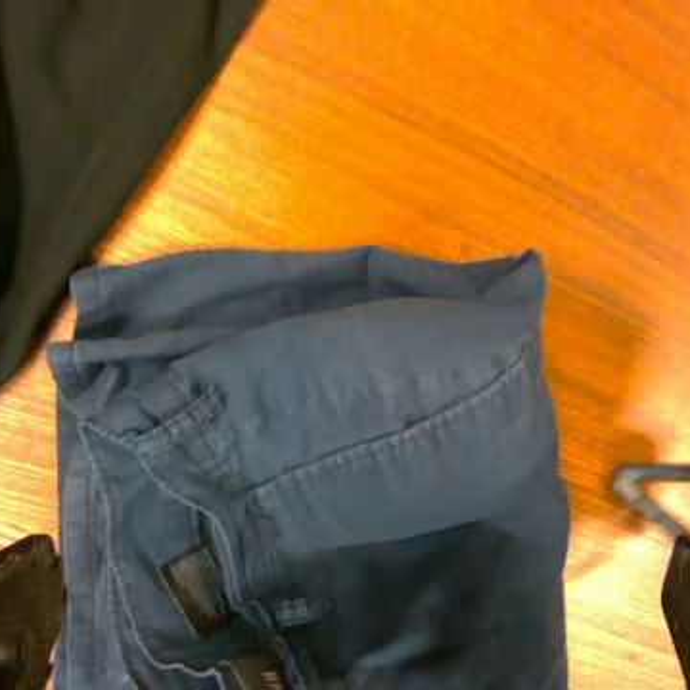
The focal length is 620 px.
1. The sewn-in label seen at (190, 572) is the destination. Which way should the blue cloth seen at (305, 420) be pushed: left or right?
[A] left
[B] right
A
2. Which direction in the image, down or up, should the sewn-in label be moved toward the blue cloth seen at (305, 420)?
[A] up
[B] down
A
